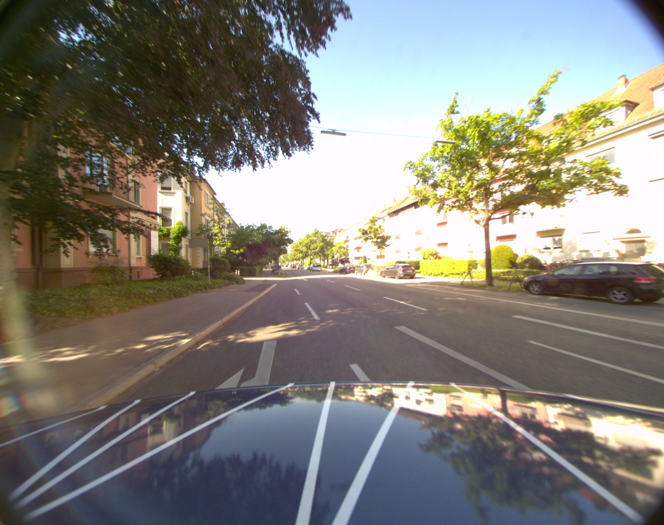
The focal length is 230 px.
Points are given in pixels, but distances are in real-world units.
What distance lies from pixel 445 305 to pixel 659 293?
6.50 metres

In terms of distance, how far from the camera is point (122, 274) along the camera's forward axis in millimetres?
10575

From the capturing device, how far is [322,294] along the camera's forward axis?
1258cm

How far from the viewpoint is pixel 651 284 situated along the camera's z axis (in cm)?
758

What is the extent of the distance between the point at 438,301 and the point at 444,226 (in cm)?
2785

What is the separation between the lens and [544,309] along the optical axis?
25.5 ft

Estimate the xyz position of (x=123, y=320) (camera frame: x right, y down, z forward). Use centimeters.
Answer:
(-613, 161, 682)

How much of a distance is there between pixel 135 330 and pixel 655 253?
89.6ft

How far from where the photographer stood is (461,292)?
42.2 ft

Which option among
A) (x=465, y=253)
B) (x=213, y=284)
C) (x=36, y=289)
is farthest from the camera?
(x=465, y=253)

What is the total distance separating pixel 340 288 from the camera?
1515cm

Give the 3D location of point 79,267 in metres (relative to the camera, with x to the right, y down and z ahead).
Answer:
(-11.70, 0.12, 10.73)

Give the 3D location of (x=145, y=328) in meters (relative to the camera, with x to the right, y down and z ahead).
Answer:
(-4.85, 1.64, 6.02)

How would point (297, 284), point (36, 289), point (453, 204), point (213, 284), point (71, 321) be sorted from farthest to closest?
point (297, 284) → point (453, 204) → point (213, 284) → point (36, 289) → point (71, 321)

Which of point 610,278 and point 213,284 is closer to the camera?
point 610,278

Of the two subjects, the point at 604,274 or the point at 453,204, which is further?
the point at 453,204

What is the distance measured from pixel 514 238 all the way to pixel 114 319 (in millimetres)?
30308

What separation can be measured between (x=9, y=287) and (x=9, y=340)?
4.11 ft

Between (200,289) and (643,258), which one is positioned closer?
(200,289)

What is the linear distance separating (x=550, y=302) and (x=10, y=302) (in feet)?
54.1

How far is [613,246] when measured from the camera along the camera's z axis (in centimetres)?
1679

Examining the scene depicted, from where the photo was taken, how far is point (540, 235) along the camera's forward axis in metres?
21.3

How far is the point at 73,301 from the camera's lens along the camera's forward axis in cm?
720
